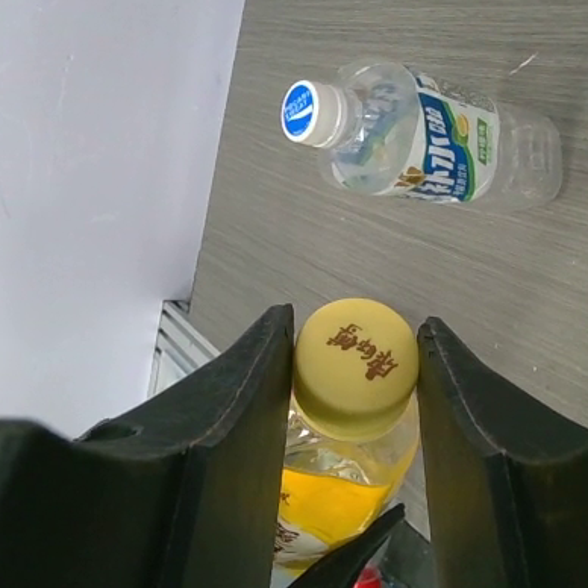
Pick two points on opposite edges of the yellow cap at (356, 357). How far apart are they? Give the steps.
True size ≈ 3.1 cm
Edges: (356, 299), (356, 440)
Size in the image = 440 - 299 = 141 px
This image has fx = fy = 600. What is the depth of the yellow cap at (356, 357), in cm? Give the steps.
Distance from the camera = focal length · true size / size in the image = 600 · 3.1 / 141 = 13.2 cm
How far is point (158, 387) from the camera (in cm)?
86.0
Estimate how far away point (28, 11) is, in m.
0.64
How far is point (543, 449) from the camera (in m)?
0.07
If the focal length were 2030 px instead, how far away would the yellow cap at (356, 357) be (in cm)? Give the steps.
Distance from the camera = focal length · true size / size in the image = 2030 · 3.1 / 141 = 44.6 cm
